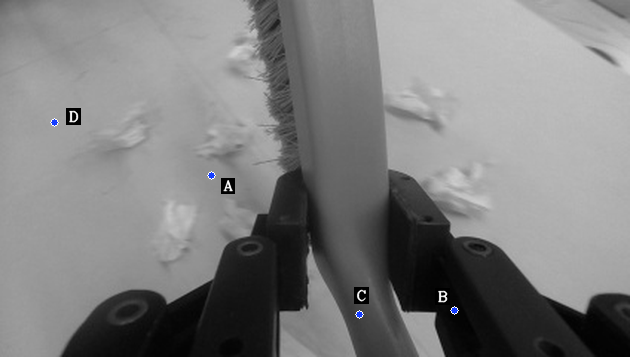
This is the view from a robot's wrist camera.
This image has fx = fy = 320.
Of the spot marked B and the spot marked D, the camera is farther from the spot marked D.
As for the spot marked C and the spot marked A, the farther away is the spot marked A.
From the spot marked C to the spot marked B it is 2.9 cm.
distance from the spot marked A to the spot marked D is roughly 13.8 cm
